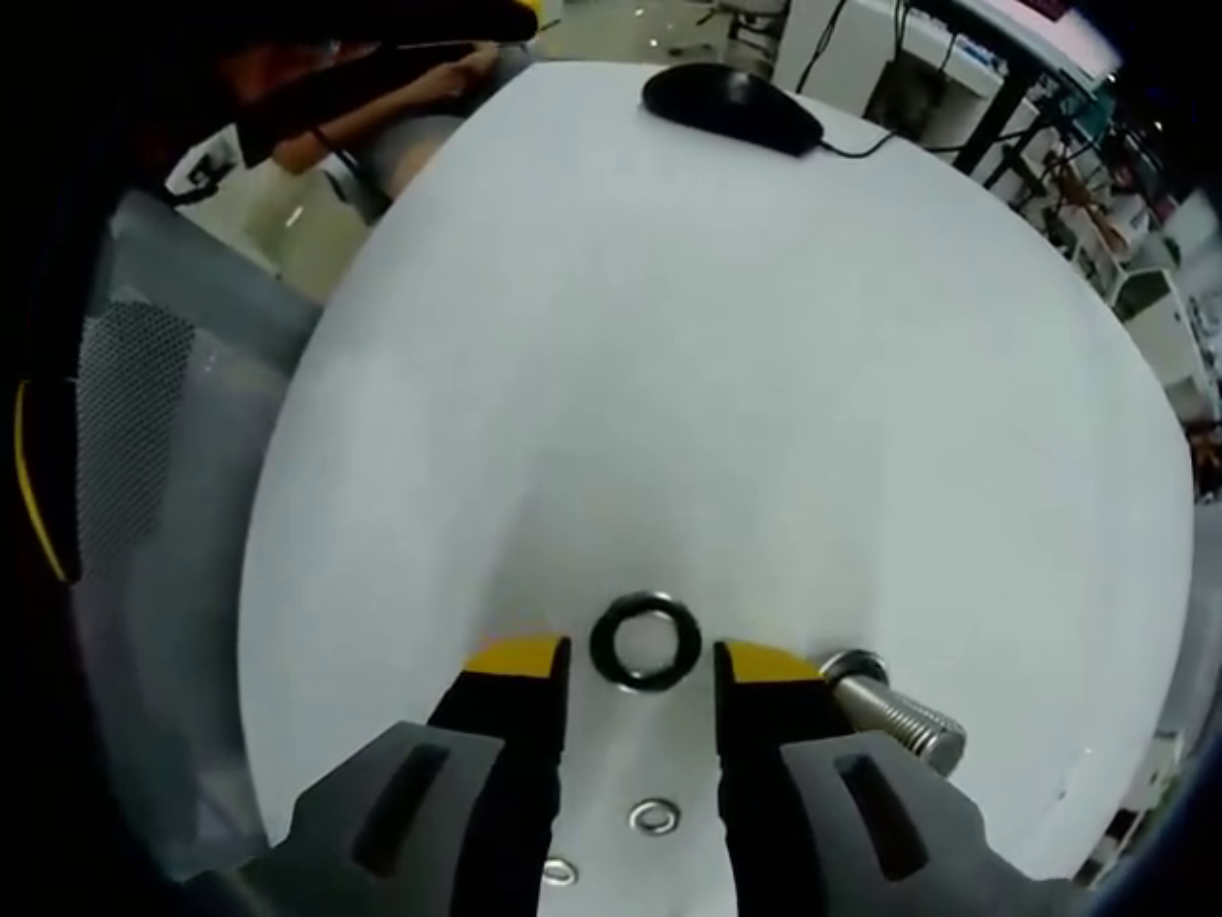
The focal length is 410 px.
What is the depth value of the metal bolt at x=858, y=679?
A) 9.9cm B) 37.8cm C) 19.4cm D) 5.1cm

A) 9.9cm

